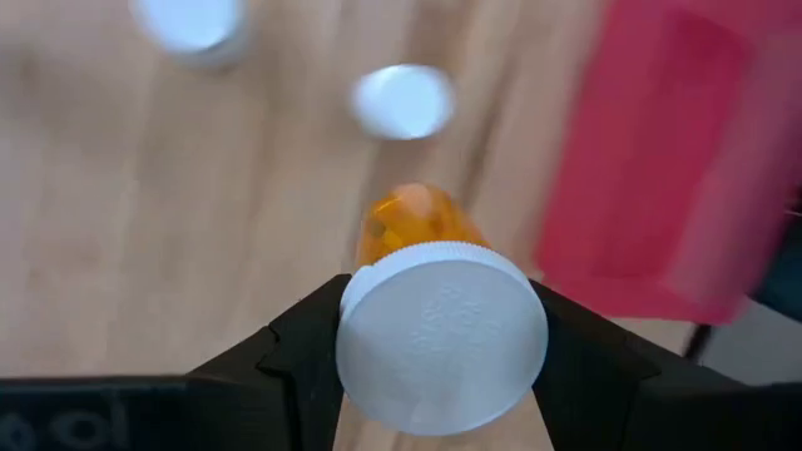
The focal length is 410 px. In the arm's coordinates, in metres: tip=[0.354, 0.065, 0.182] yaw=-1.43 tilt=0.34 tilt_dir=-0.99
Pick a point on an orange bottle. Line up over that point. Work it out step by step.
Orange bottle: at (420, 224)
Going straight down, the gripper lands at: (441, 299)
Gap right in the picture ~ -0.005 m
Gap up in the picture ~ 0.020 m
Picture right, in the arm's axes = (cos(yaw), sin(yaw)) = (cos(-1.43), sin(-1.43)) = (0.140, -0.990)
Picture up, in the arm's axes = (-sin(yaw), cos(yaw)) = (0.990, 0.140)
Move = gap right * picture right + gap up * picture up = -0.005 * (0.140, -0.990) + 0.020 * (0.990, 0.140) = (0.019, 0.008) m
New position = tip + move = (0.354, 0.065) + (0.019, 0.008) = (0.373, 0.073) m
Distance to move = sqrt(0.019**2 + 0.008**2) = 0.021 m
Already lined up (within 0.02 m)? 0.021 >= 0.02, so no
